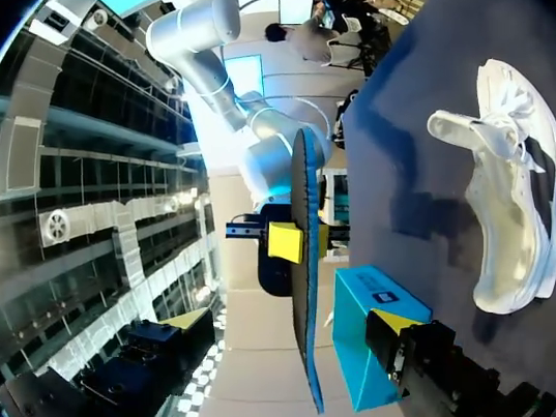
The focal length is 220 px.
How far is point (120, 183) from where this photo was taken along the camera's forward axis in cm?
439.0

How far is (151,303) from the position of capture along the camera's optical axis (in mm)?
4428

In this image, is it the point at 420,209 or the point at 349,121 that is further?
the point at 349,121

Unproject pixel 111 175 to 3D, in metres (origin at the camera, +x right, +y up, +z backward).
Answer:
(-3.997, 0.901, -4.097)

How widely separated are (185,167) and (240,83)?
6141mm

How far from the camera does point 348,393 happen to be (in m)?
1.37

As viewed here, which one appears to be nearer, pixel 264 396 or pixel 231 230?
pixel 231 230

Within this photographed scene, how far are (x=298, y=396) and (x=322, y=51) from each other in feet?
10.27

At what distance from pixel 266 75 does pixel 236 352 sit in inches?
117.34

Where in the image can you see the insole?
[304, 287]

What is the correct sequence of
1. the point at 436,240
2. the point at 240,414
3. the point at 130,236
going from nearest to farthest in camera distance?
the point at 436,240 < the point at 240,414 < the point at 130,236

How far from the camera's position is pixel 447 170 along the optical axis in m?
0.31

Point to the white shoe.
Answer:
(510, 213)

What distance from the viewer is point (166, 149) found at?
5.70 metres

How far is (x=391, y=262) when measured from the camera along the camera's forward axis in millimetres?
549

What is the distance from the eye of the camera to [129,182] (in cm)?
469.0

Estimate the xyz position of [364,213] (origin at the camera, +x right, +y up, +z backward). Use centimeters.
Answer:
(32.4, -1.5, -77.5)

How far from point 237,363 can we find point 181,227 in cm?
557.3

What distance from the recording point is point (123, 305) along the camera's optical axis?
3532 mm
